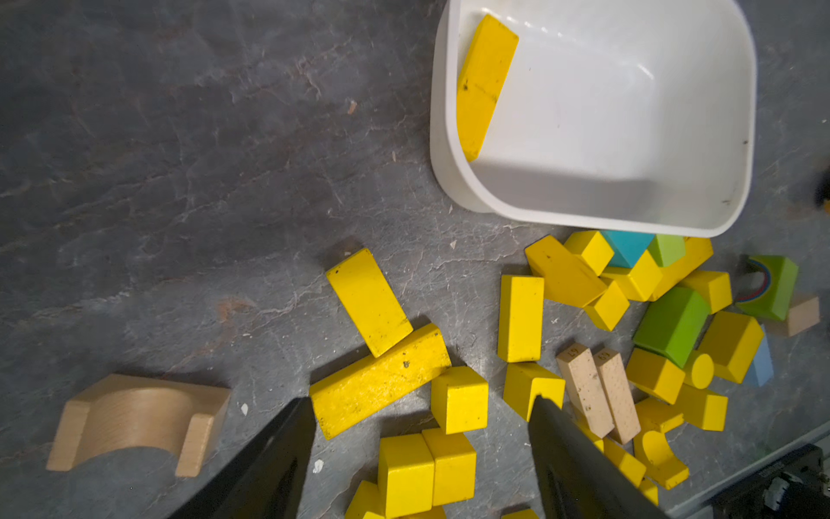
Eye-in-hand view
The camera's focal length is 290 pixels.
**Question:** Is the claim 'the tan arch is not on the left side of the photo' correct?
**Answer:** no

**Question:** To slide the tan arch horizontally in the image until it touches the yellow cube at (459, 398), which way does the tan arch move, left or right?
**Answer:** right

